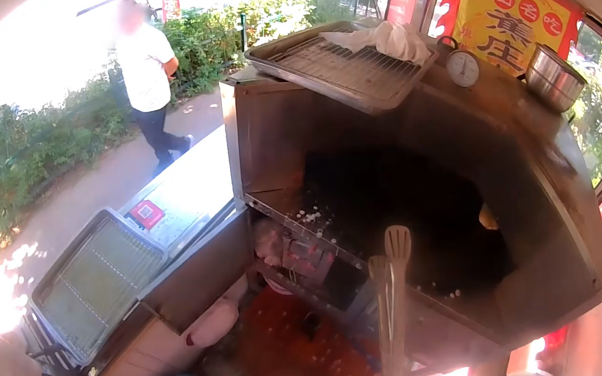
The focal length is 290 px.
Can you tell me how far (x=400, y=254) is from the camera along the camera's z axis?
1.423ft

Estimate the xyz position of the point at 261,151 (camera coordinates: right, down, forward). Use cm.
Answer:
(-9.2, -8.7, 68.3)

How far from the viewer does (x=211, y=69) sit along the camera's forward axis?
442.7cm

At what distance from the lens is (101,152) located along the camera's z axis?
2928 millimetres

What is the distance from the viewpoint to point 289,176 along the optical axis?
30.87 inches

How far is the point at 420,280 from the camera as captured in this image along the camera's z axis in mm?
673

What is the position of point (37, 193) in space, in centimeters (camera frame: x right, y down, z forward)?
(-303.1, 1.5, 232.5)

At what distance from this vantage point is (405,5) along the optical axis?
1372 millimetres

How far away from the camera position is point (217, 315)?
990 millimetres

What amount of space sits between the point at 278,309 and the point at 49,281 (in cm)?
99.5

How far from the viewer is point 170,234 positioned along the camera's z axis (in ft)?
2.753

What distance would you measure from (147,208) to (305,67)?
703 mm

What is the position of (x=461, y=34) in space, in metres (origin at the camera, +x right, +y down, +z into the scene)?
(0.900, -0.861, 1.276)

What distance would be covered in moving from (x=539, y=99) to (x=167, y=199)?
1.491 m

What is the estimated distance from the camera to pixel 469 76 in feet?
2.086
